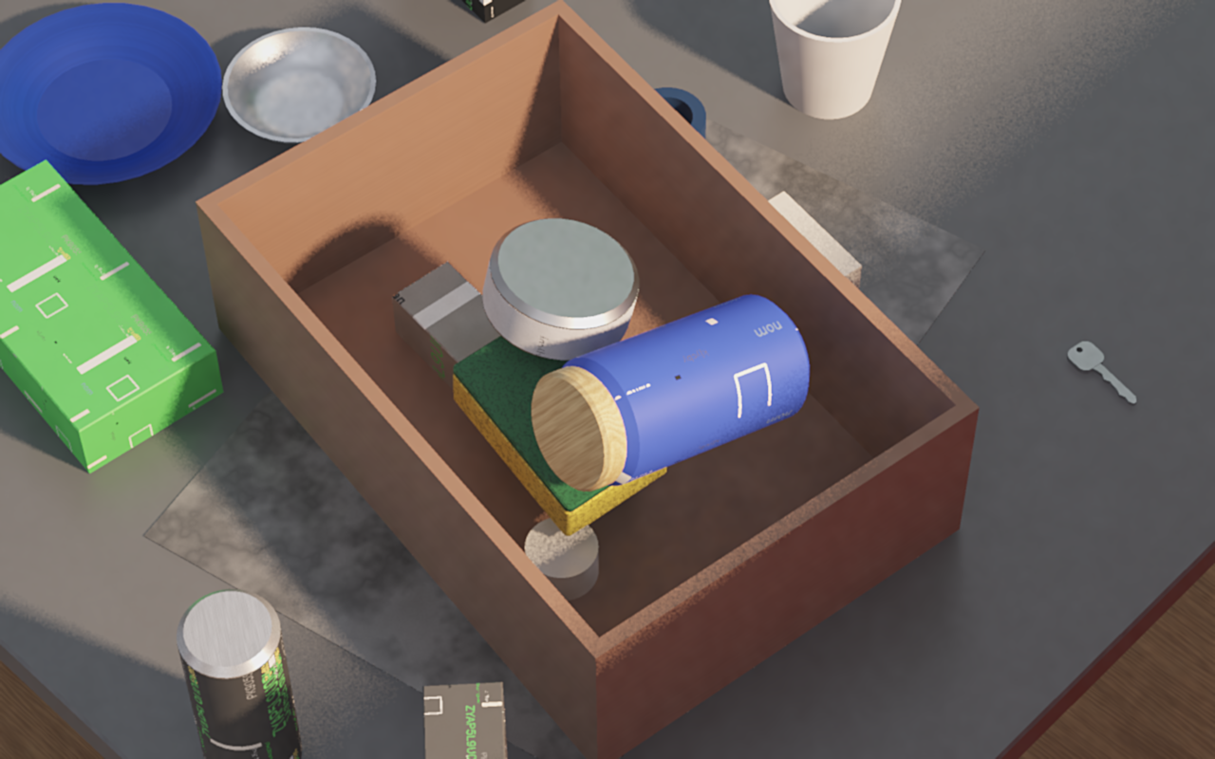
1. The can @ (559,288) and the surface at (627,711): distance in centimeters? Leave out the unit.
24
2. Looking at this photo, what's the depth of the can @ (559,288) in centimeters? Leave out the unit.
166
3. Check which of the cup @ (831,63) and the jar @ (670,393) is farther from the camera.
cup
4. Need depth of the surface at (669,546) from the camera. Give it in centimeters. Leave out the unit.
171
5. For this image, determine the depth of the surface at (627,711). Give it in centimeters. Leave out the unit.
160
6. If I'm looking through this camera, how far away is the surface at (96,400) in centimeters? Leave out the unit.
173
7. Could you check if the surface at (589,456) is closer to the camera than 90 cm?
no
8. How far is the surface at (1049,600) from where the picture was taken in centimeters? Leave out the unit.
169
